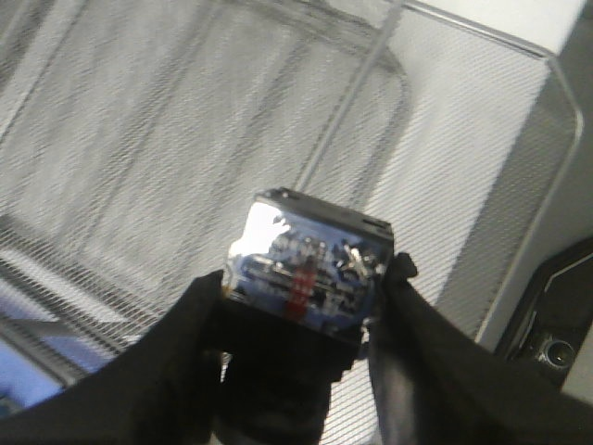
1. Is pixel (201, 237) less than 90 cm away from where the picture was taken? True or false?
true
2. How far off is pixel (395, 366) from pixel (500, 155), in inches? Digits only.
12.8
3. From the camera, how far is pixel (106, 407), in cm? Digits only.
6.4
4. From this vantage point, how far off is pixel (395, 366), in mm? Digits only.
97
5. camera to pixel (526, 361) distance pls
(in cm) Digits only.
93.4
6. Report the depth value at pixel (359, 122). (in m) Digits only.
0.402
